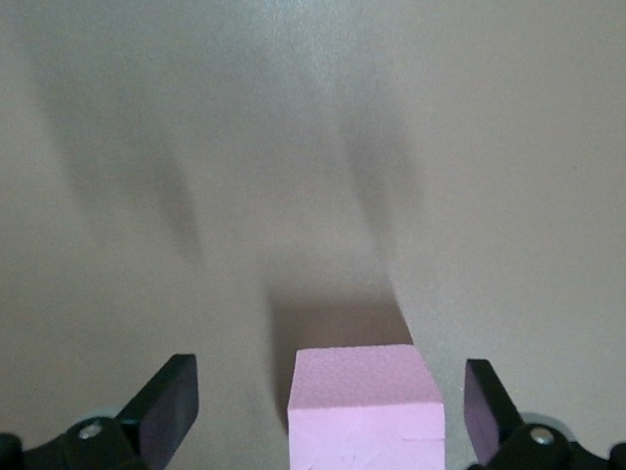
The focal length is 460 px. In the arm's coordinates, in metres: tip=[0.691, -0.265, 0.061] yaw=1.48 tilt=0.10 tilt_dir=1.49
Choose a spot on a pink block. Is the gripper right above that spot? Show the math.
Pink block: at (365, 416)
Where the gripper would land: (327, 322)
Offset right in the image ~ 0.013 m
Offset up in the image ~ -0.018 m
Image right, in the arm's axes = (cos(yaw), sin(yaw)) = (cos(1.48), sin(1.48)) = (0.091, 0.996)
Image up, in the arm's axes = (-sin(yaw), cos(yaw)) = (-0.996, 0.091)
Move = offset right * image right + offset up * image up = 0.013 * (0.091, 0.996) + (-0.018) * (-0.996, 0.091) = (0.019, 0.011) m
New position = tip + move = (0.691, -0.265) + (0.019, 0.011) = (0.710, -0.254) m
Length of the move = sqrt(0.019**2 + 0.011**2) = 0.022 m
Lined up (within 0.02 m)? 0.022 >= 0.02, so no
